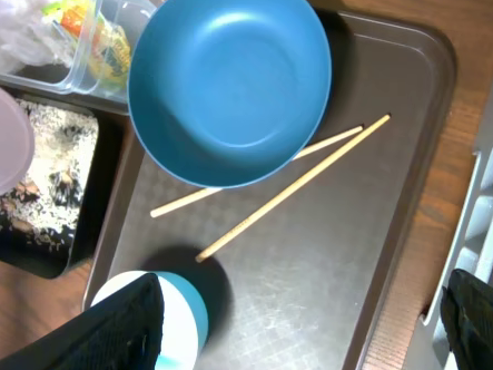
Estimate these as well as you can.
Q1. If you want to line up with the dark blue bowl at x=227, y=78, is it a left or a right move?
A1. The lateral correction needed for the dark blue bowl at x=227, y=78 is to the left.

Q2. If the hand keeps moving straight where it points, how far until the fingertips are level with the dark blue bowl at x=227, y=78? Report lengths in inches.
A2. The dark blue bowl at x=227, y=78 lies ahead of the gripper tips, along the gripper axis, by 12.3 in.

